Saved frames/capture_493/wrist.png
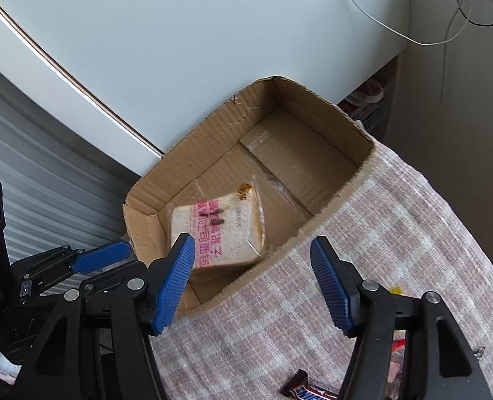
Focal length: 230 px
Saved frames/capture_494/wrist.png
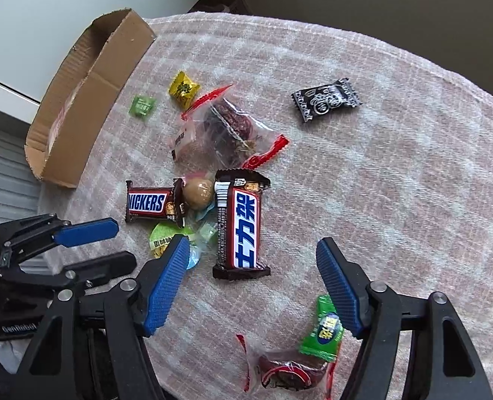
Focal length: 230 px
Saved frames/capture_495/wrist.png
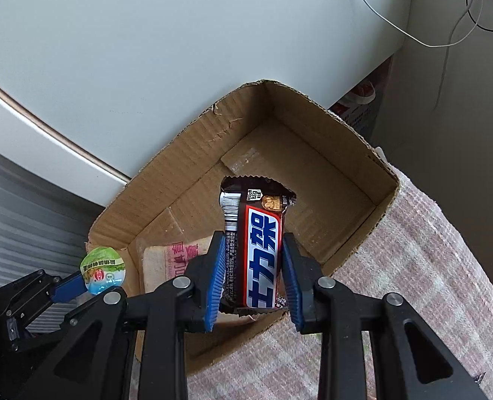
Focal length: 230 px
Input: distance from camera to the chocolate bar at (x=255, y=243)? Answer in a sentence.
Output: From the lens, the chocolate bar at (x=255, y=243) is about 11.1 cm away.
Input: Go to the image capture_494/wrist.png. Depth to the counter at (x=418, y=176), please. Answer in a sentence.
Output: The camera's distance to the counter at (x=418, y=176) comes out to 13.4 cm.
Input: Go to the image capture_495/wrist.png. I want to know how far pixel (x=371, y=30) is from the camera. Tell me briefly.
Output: The depth of pixel (x=371, y=30) is 27.0 cm.
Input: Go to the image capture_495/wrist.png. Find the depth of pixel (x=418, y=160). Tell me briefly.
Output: The camera sees pixel (x=418, y=160) at a depth of 61.4 cm.
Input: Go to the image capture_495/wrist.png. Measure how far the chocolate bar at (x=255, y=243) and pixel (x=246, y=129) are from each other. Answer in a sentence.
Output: The straight-line distance between the chocolate bar at (x=255, y=243) and pixel (x=246, y=129) is 16.7 cm.
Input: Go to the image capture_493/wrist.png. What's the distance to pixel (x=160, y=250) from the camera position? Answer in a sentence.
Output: Relative to the camera, pixel (x=160, y=250) sits at a depth of 27.7 cm.
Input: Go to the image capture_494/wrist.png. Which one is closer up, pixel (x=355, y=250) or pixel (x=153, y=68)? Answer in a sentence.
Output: Of pixel (x=355, y=250) and pixel (x=153, y=68), the lower depth value goes to pixel (x=355, y=250).
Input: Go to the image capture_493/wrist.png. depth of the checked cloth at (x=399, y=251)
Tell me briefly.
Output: The depth of the checked cloth at (x=399, y=251) is 19.5 cm.
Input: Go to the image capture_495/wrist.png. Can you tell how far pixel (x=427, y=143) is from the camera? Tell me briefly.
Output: The scene depth at pixel (x=427, y=143) is 52.9 cm.
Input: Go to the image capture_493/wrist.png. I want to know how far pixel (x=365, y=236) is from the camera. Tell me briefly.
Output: Pixel (x=365, y=236) lies at roughly 21.5 cm from the camera.
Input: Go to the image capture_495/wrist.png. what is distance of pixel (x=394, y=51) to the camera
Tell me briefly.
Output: In camera coordinates, pixel (x=394, y=51) has a depth of 37.0 cm.
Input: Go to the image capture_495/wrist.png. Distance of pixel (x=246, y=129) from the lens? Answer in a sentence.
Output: From where the picture was taken, pixel (x=246, y=129) is about 24.6 cm away.
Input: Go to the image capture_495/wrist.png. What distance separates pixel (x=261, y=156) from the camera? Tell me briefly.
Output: Pixel (x=261, y=156) appears at a camera distance of 23.8 cm.
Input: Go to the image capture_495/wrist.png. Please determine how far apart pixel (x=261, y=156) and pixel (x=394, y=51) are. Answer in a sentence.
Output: The vector from pixel (x=261, y=156) to pixel (x=394, y=51) has a length of 46.0 cm.
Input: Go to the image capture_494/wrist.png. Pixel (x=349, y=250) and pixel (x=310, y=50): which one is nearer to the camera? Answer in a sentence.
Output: Looking at pixel (x=349, y=250) and pixel (x=310, y=50), the camera sits closer to pixel (x=349, y=250).
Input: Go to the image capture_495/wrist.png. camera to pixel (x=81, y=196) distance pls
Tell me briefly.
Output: Pixel (x=81, y=196) is at a depth of 18.9 cm.
